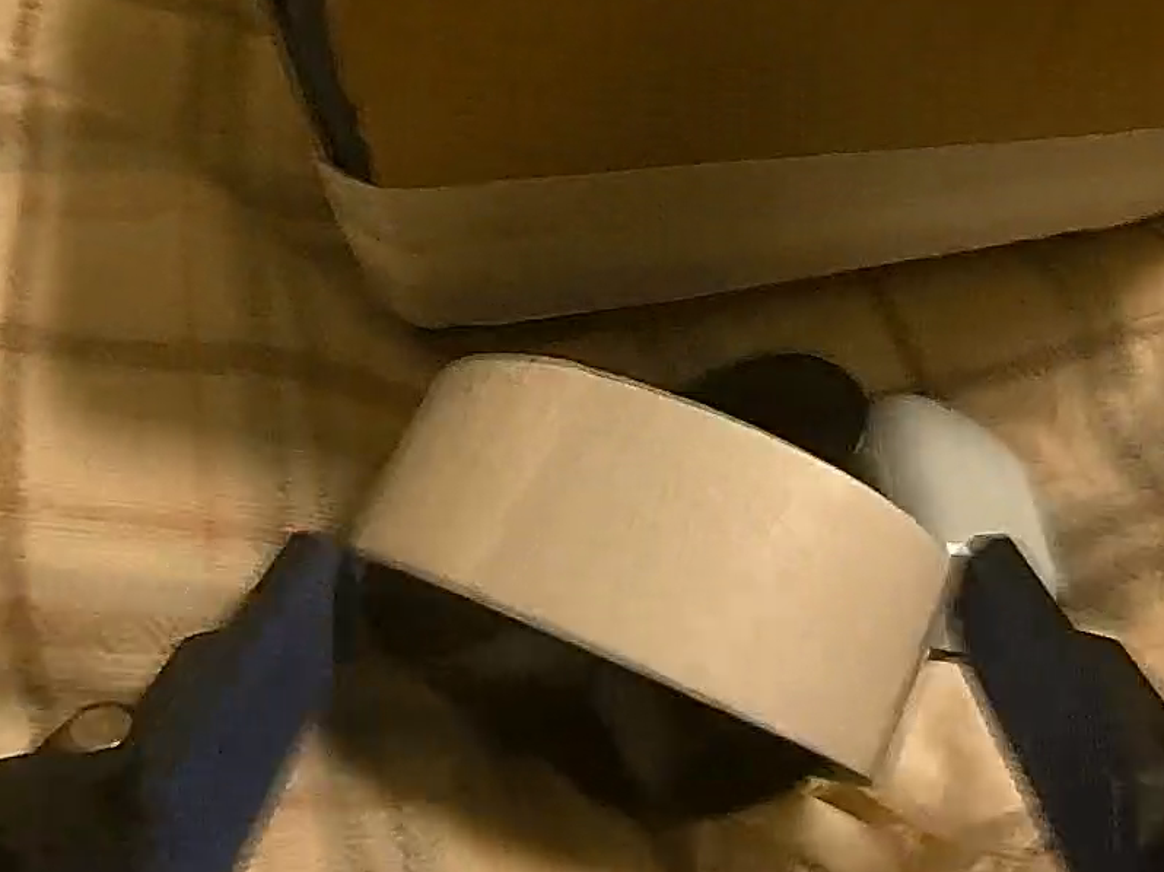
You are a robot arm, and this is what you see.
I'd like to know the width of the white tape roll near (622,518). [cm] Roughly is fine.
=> Approximately 3 centimeters.
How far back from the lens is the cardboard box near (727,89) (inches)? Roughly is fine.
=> Approximately 4 inches.
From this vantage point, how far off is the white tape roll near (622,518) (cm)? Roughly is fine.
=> Approximately 9 centimeters.
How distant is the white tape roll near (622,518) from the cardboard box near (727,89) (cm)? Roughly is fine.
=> Approximately 5 centimeters.
